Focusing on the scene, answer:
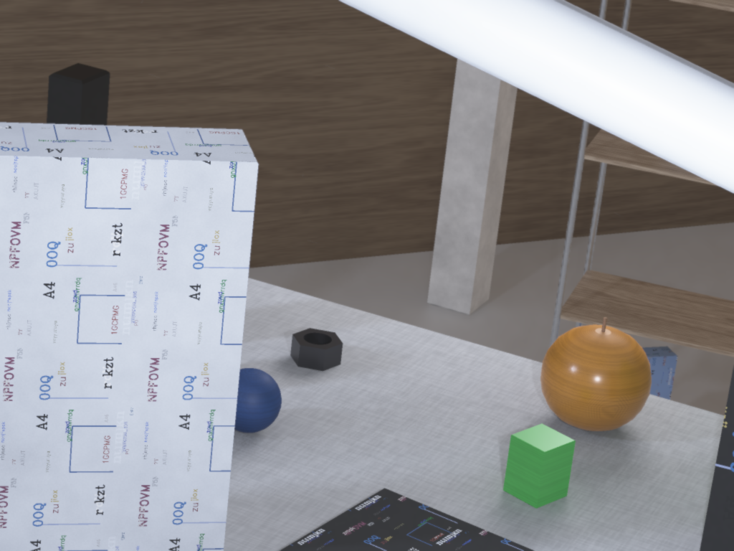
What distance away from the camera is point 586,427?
4.964 feet

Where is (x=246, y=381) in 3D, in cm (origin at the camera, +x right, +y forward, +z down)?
(-7.8, 145.3, 6.9)

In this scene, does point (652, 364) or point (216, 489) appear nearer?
point (216, 489)

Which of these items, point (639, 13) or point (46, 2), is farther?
point (639, 13)

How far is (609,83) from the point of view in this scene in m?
0.95

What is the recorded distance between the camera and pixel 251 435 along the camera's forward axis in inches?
57.89

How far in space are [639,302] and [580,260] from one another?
0.86m

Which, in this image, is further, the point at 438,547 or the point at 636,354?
the point at 636,354

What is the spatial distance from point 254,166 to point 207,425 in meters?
0.16

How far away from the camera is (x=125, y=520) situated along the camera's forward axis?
4.202 ft

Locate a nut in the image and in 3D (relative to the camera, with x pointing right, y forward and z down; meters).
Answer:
(316, 349), at (-0.036, 1.570, 0.052)

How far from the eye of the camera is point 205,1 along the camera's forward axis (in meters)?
3.84

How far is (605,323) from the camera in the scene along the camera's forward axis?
151.1cm

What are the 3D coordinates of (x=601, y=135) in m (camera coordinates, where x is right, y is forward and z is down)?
(0.353, 3.356, -0.210)

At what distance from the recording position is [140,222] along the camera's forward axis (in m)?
1.21

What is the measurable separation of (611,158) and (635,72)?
2.32 metres

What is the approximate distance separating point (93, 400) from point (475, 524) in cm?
27.7

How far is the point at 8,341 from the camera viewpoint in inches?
48.08
